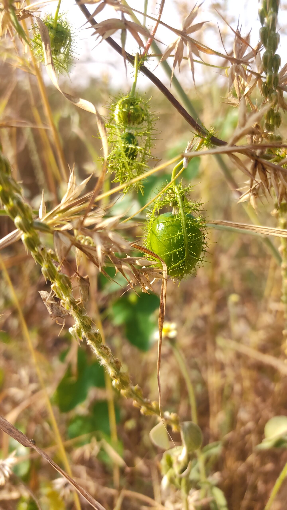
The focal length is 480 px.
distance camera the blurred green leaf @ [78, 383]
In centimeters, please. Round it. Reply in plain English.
In camera coordinates, the blurred green leaf @ [78, 383] has a depth of 36 centimeters.
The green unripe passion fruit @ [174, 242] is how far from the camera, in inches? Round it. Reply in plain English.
The green unripe passion fruit @ [174, 242] lies at roughly 7 inches from the camera.
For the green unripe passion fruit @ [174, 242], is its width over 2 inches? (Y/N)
N.
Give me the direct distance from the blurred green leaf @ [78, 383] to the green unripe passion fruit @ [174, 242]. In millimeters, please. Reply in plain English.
distance from the blurred green leaf @ [78, 383] to the green unripe passion fruit @ [174, 242] is roughly 216 millimeters
